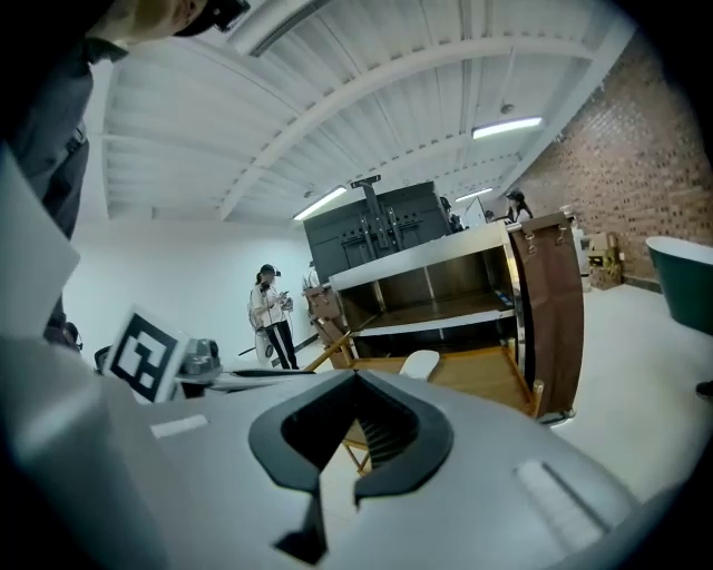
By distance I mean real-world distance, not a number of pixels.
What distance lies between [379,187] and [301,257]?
2.360 m

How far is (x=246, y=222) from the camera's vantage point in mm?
2765

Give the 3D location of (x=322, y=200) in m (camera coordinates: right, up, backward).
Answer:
(-0.575, 1.352, -2.535)

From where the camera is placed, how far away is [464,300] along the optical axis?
77.9 centimetres

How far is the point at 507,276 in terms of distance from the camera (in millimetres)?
484

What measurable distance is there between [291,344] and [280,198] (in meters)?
2.464

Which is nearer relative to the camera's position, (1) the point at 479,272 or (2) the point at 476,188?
(1) the point at 479,272

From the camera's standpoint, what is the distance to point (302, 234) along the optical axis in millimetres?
3946

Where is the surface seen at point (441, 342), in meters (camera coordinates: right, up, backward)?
(0.546, -0.380, -1.002)

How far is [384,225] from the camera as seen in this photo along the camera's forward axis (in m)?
1.221

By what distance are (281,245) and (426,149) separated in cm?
337.1

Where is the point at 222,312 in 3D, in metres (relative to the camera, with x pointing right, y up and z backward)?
(-2.044, -0.422, -2.120)

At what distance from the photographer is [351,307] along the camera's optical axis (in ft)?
2.879

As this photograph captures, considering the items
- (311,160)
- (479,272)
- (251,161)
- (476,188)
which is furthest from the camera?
(476,188)

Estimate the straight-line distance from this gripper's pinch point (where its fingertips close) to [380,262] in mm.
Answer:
583

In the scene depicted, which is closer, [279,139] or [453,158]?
[279,139]

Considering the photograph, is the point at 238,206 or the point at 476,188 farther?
the point at 476,188

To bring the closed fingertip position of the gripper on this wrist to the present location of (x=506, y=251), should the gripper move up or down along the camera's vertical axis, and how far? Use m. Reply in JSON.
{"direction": "up", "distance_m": 0.159}

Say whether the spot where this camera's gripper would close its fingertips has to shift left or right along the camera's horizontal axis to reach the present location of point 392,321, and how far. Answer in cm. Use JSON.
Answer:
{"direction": "right", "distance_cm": 18.2}

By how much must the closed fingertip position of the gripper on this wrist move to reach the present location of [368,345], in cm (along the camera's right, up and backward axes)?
(6.6, -30.7, -84.5)

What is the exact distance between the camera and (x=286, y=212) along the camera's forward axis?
10.404 ft

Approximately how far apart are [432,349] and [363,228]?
3.145ft

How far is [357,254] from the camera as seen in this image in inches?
52.26

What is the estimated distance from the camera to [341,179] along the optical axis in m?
2.770

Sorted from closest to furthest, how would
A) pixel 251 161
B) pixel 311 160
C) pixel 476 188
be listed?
pixel 251 161, pixel 311 160, pixel 476 188

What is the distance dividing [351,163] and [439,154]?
5.207 ft

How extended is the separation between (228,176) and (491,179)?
20.909 ft
